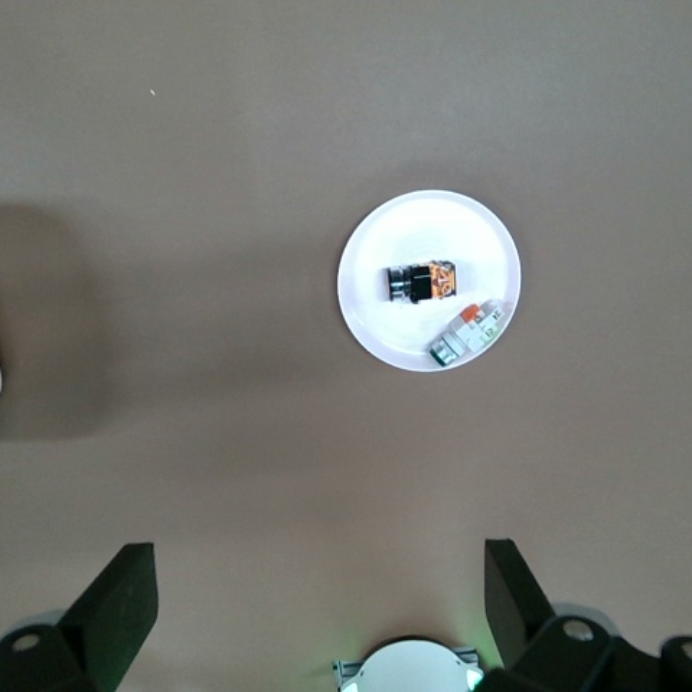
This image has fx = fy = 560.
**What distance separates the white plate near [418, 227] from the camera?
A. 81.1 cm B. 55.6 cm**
B

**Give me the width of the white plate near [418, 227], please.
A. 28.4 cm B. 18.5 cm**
B

